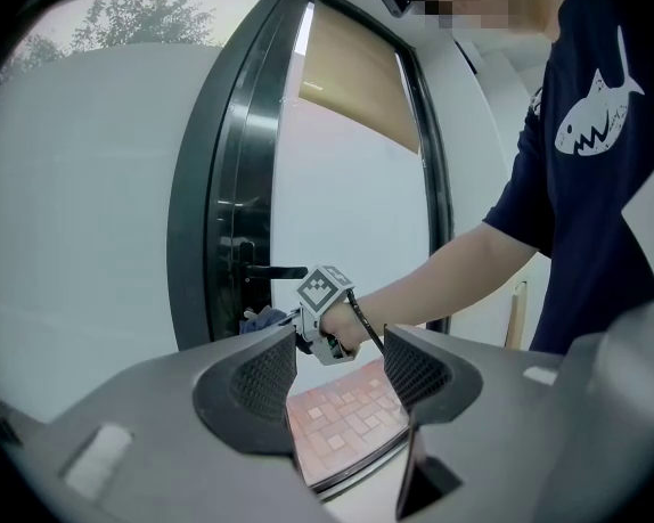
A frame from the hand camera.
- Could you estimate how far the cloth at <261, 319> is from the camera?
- 320 millimetres
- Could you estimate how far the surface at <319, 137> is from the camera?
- 403 millimetres
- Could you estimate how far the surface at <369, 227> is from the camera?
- 505 millimetres
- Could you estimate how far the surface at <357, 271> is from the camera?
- 491 millimetres
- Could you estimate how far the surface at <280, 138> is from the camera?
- 354 millimetres
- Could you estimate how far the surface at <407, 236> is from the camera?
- 598 millimetres
